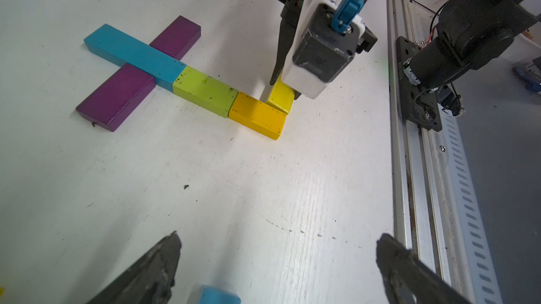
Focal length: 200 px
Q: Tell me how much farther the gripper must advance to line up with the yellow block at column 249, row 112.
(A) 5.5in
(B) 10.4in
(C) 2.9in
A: A
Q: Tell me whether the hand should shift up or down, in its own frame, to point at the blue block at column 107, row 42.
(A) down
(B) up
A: B
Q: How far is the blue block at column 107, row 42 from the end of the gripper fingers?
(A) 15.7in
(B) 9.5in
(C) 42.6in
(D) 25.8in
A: B
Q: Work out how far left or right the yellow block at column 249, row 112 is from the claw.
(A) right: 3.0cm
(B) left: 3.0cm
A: B
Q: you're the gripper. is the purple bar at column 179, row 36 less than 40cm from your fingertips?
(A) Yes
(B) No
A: A
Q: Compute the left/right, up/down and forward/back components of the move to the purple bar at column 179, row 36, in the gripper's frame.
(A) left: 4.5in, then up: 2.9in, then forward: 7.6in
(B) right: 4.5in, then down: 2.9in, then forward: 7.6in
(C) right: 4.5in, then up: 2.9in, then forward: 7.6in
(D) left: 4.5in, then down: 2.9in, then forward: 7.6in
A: A
